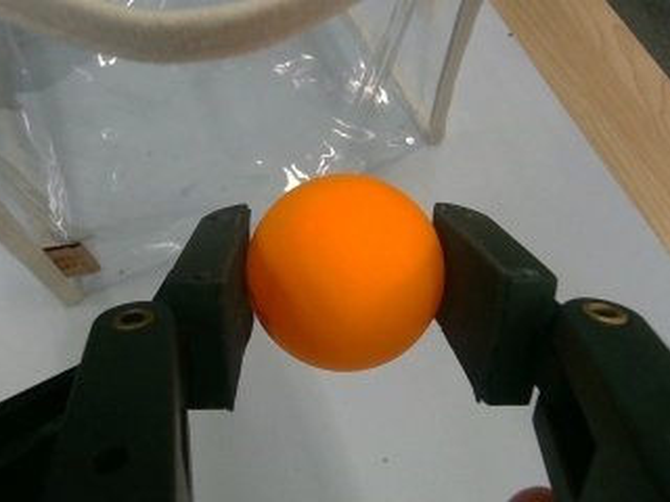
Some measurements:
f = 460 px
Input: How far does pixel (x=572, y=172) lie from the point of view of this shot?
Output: 0.294 metres
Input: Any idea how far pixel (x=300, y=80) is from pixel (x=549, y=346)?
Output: 0.267 metres
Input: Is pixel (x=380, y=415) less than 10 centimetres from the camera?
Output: no
